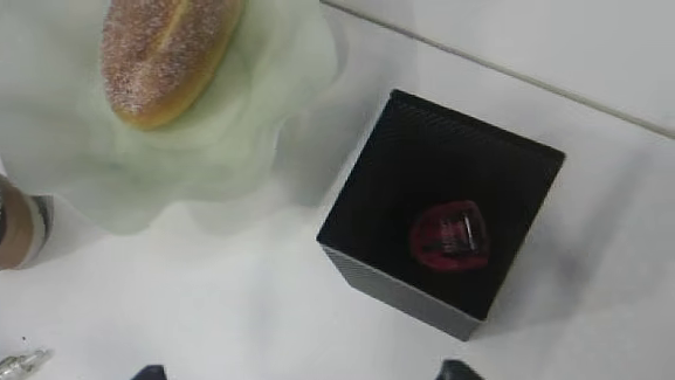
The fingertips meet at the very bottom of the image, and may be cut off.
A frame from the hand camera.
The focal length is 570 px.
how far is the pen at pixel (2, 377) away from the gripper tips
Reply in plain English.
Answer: Distance from the fingertips to the pen at pixel (2, 377): 0.300 metres.
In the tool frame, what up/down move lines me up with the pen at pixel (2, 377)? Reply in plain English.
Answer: Shift 0.140 metres down.
